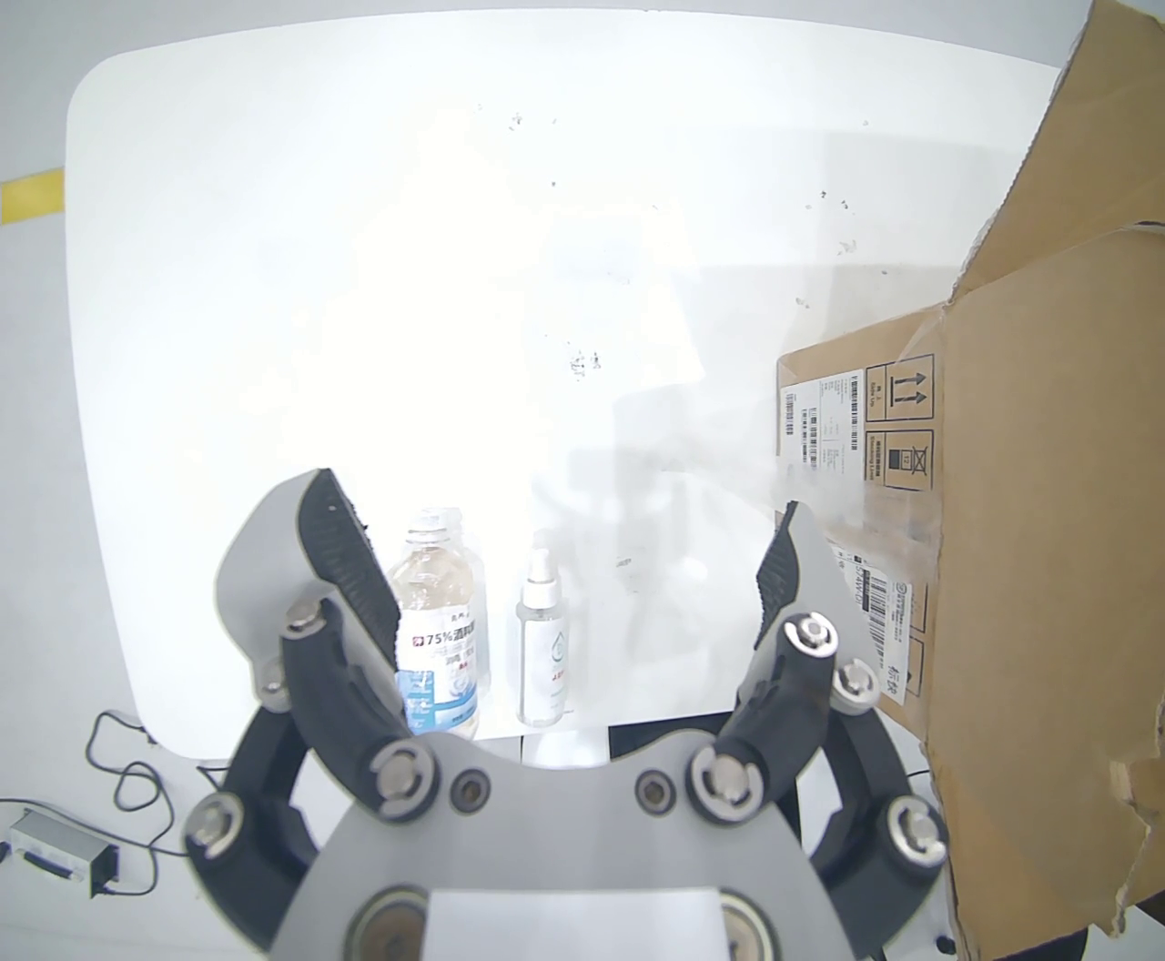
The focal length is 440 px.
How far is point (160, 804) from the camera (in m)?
0.922
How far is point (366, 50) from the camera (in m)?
0.312
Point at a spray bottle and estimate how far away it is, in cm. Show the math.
Location: (543, 651)
Endpoints: (539, 532), (545, 727)
Span in pixels = √((545 − 539)² + (727 − 532)²) = 195 px
True span ≈ 15.3 cm
Depth = focal length × true span / span in pixels = 440 × 15.3 / 195 = 34.5 cm
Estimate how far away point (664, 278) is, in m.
0.345
